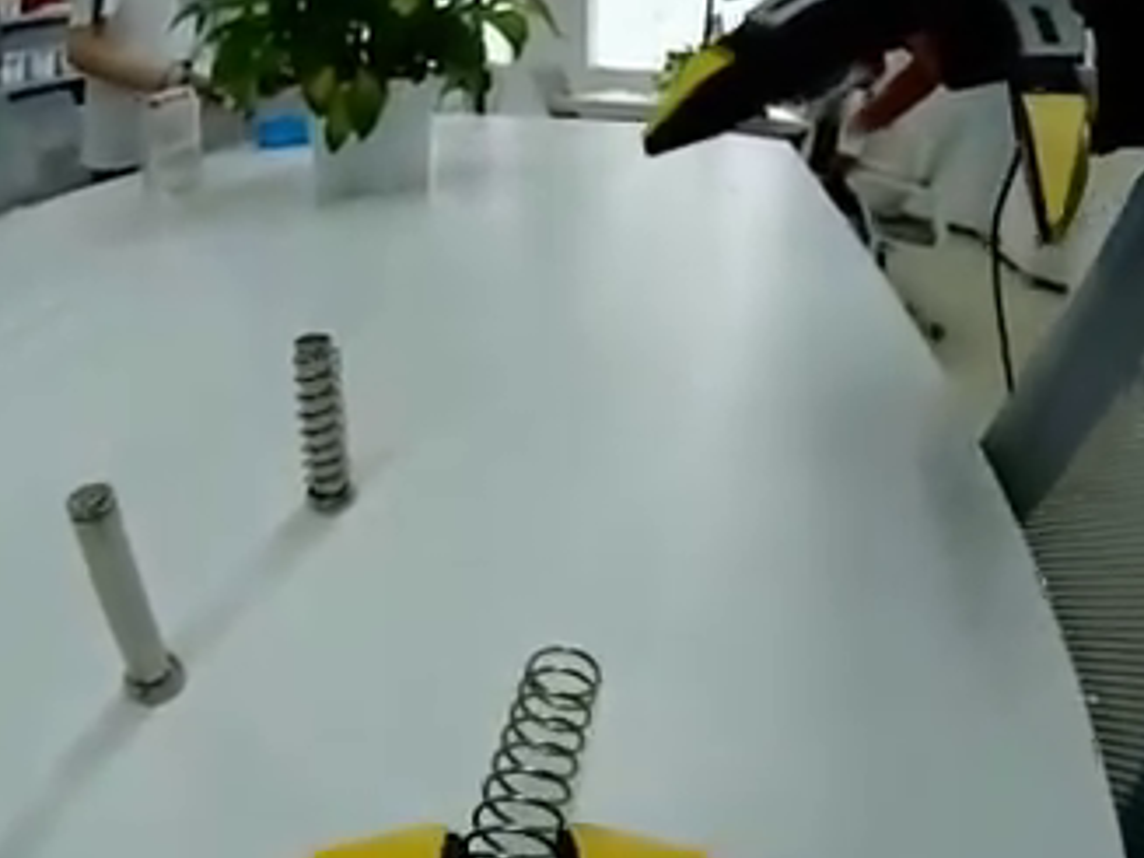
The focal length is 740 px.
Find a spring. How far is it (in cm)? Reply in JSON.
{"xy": [533, 768], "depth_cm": 15.9}
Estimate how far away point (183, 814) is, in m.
0.142
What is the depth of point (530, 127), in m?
1.479
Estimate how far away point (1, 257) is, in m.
0.639
